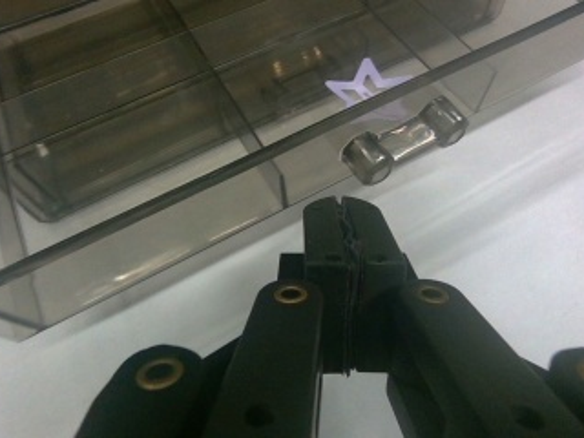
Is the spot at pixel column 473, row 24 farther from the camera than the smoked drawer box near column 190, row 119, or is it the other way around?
spot at pixel column 473, row 24
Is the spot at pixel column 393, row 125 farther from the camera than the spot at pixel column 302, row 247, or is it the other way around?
spot at pixel column 302, row 247
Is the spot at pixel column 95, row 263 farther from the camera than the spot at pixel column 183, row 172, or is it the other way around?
spot at pixel column 183, row 172
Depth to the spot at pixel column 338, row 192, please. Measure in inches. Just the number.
6.2
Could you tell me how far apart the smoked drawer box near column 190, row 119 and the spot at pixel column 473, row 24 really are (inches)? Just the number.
5.8
